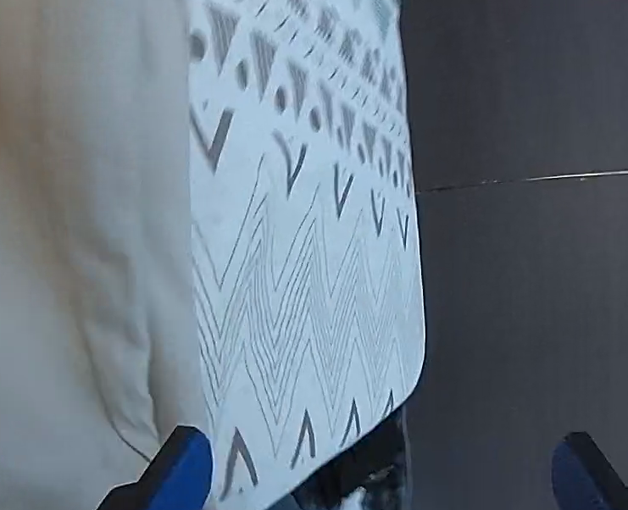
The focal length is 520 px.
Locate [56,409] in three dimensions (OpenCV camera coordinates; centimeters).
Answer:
(-9.9, 5.6, 17.6)

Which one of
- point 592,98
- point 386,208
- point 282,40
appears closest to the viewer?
point 282,40

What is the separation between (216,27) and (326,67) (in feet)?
0.47

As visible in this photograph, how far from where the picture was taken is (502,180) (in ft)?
4.15

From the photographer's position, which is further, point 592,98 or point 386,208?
point 592,98

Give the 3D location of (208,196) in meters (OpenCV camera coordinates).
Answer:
(-0.056, -0.031, 0.269)

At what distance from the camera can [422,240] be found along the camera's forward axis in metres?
1.36

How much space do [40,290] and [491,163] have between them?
125.7 cm

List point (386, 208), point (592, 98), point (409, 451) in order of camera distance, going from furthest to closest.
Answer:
point (409, 451) → point (592, 98) → point (386, 208)

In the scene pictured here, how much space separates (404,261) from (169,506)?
488 mm

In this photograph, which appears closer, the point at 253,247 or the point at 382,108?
the point at 253,247

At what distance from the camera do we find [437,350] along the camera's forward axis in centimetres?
132.9

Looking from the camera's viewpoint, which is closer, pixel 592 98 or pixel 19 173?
pixel 19 173

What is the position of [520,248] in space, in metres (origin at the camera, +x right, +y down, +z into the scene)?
(0.515, -0.021, 1.239)

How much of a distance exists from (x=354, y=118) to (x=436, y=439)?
1.11 metres

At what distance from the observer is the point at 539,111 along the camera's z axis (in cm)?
122.2

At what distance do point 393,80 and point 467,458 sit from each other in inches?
42.79

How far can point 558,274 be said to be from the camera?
119.3 centimetres

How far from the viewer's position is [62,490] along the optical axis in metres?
0.17

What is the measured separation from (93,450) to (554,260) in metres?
1.22

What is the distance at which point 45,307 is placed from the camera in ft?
0.59

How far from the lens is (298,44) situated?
36.6cm

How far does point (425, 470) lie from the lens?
1.34m
